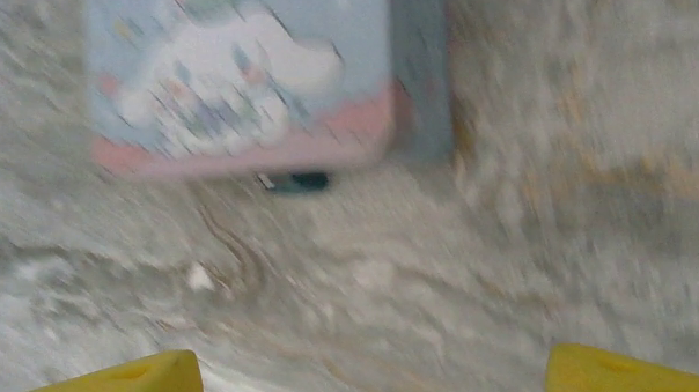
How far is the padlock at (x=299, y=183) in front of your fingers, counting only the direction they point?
143mm.
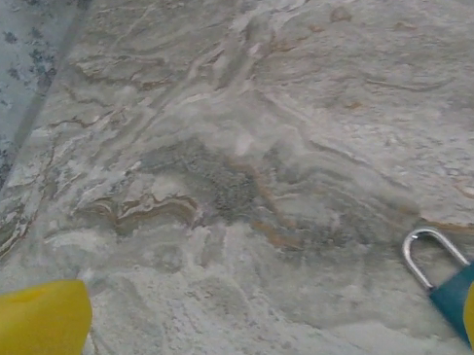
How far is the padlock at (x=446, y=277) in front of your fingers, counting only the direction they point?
54mm.
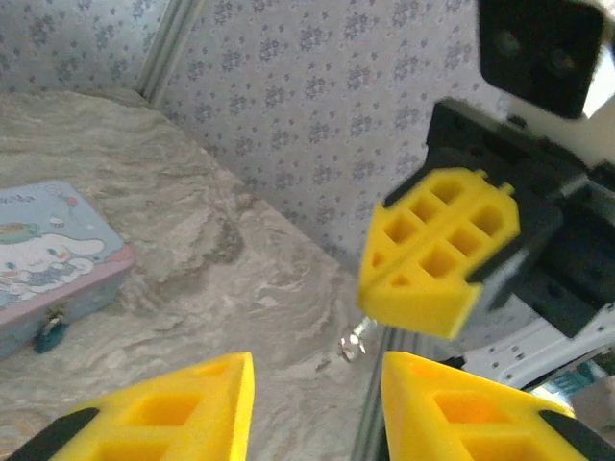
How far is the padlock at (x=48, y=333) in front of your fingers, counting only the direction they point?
194mm.
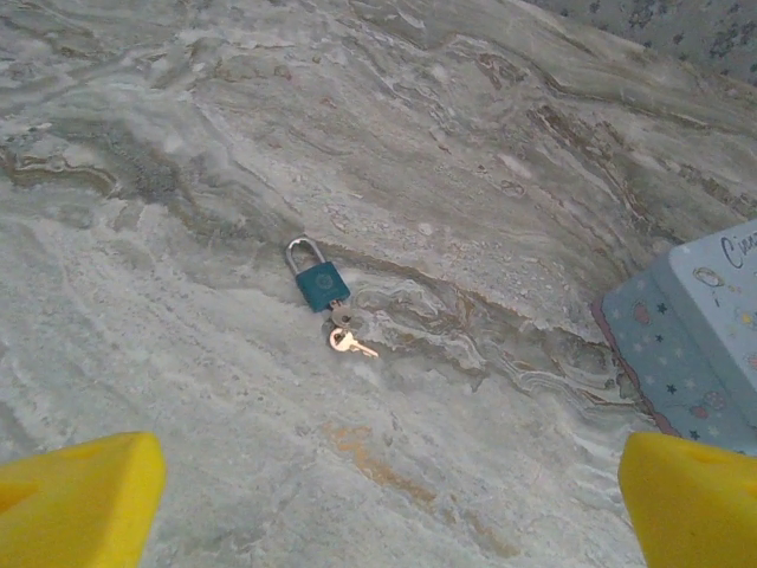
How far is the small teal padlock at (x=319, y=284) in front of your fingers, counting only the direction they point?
180mm.
